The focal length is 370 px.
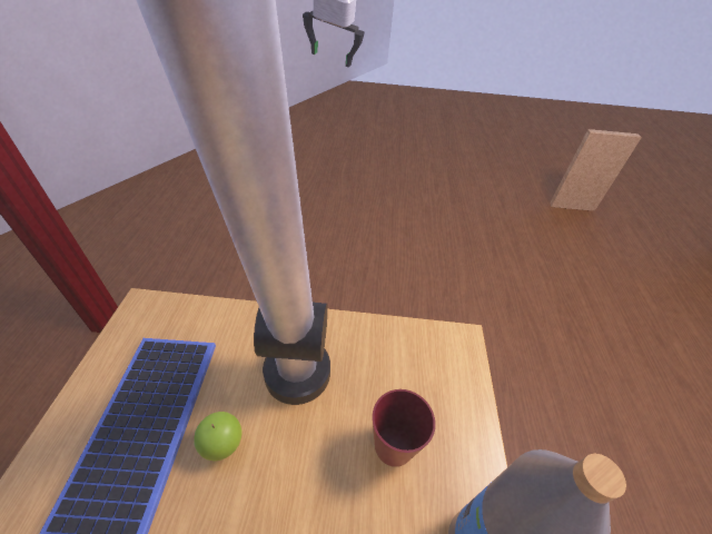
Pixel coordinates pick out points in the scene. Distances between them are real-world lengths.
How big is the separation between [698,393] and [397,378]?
183.6cm

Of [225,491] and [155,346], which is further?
[155,346]

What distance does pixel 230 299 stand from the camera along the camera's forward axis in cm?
76.5

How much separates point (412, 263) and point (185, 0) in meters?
2.054

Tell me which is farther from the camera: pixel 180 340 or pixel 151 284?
pixel 151 284

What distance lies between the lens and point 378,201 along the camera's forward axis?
2583 millimetres

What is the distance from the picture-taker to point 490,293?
2044 millimetres

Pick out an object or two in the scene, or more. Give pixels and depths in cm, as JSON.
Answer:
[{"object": "bottle", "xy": [545, 497], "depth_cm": 30.6}, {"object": "cup", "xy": [402, 426], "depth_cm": 59.2}]

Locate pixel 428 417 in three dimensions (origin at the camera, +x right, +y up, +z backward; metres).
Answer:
(0.103, -0.213, -0.526)

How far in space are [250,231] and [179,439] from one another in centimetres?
42.6

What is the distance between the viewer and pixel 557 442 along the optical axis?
4.914 feet

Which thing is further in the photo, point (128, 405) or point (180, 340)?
point (180, 340)

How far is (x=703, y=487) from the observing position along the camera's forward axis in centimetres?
141.0

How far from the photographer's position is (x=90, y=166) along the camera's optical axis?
7.777ft

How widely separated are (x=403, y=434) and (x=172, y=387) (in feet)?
1.251

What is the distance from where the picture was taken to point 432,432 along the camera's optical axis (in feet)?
1.639

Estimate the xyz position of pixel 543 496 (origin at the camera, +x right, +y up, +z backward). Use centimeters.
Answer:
(15.5, -19.0, -30.8)

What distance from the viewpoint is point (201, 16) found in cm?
16.8
